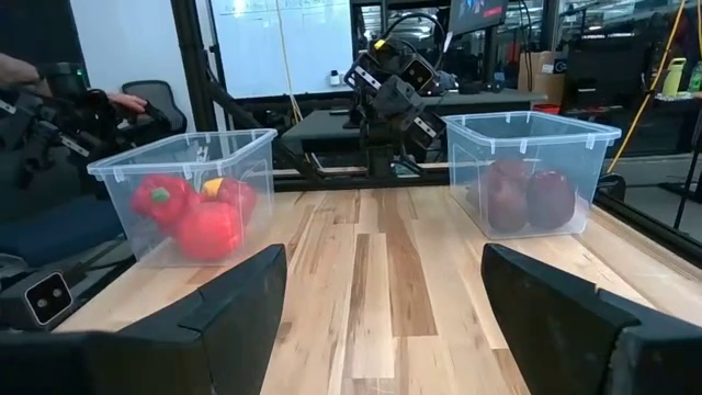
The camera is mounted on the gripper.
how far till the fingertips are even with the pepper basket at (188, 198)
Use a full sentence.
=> Along the tool axis, the pepper basket at (188, 198) sits beyond the tool tip by 326mm.
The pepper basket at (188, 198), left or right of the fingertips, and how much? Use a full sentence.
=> The horizontal offset in the image from the tool tip to the pepper basket at (188, 198) is 226mm left.
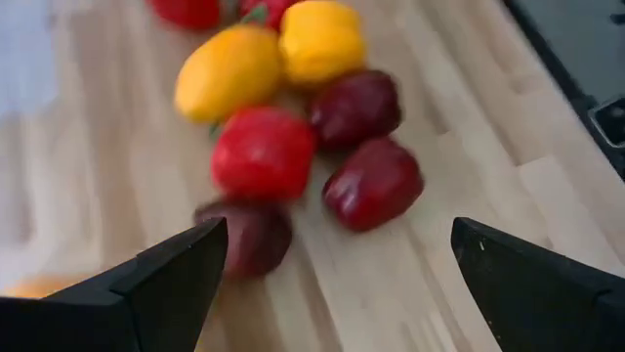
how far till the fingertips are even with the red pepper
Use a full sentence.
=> Along the tool axis, the red pepper sits beyond the tool tip by 126mm.
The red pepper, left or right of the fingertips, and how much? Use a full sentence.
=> The horizontal offset in the image from the tool tip to the red pepper is 48mm left.
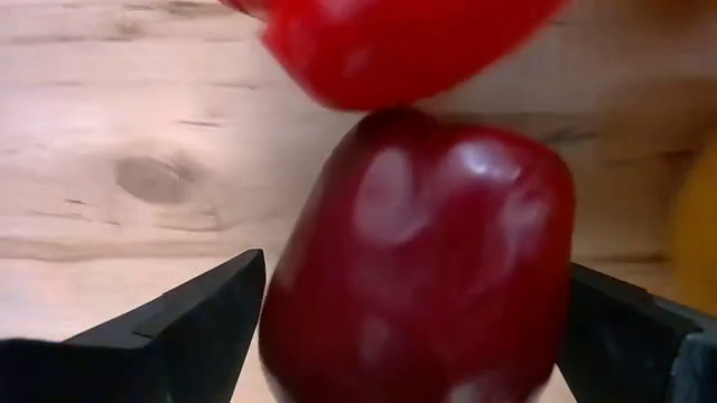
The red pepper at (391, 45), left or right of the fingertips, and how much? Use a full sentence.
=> The horizontal offset in the image from the tool tip to the red pepper at (391, 45) is 6mm left.
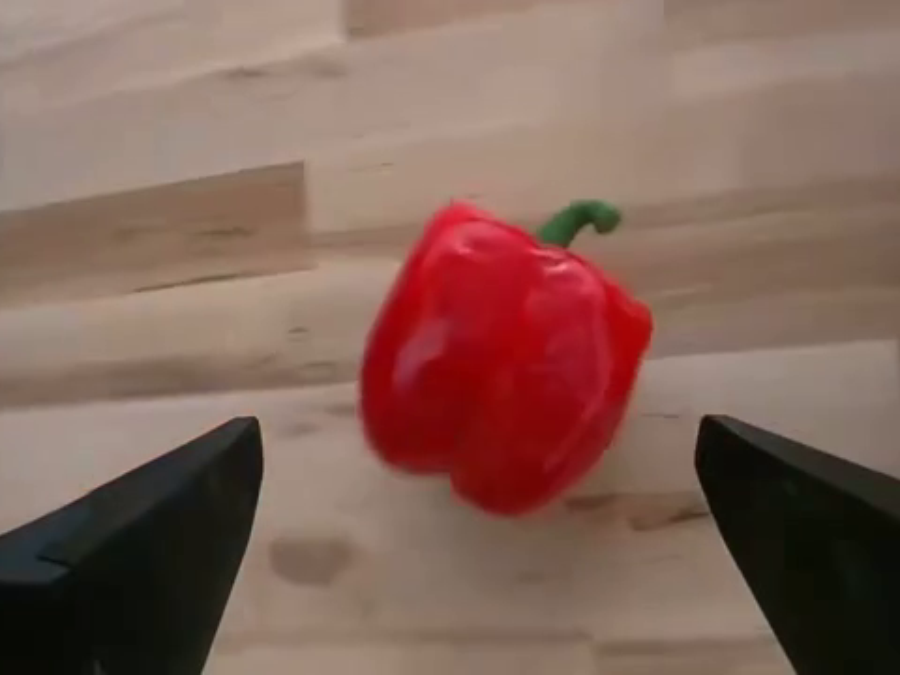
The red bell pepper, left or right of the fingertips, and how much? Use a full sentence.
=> The horizontal offset in the image from the tool tip to the red bell pepper is 7mm right.
